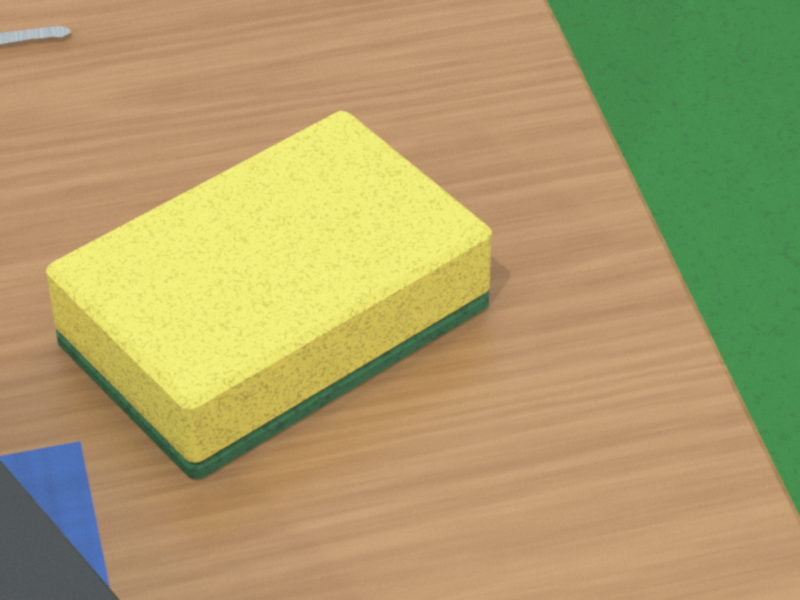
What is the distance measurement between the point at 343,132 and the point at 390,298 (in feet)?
0.22

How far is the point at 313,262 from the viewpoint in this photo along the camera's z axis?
0.63 metres

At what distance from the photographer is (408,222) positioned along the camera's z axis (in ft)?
2.10

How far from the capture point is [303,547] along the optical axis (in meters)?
0.60

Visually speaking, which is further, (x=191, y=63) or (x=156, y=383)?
(x=191, y=63)

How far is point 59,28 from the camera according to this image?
747 millimetres

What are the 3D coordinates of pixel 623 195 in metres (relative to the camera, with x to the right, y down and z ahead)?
(0.067, -0.031, 0.695)

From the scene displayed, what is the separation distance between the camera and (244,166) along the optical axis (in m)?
0.66

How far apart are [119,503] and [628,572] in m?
0.14

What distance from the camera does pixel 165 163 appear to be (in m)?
0.70

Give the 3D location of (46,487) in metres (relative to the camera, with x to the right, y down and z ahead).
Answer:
(-0.094, 0.050, 0.614)

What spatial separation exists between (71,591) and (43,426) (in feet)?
0.35

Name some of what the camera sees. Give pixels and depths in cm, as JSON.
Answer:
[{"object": "sponge", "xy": [269, 291], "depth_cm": 62.2}]

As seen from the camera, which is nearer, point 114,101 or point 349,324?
point 349,324

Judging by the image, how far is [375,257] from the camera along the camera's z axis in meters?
0.63

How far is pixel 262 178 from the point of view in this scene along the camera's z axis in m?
0.65

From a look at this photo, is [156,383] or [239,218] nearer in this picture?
[156,383]
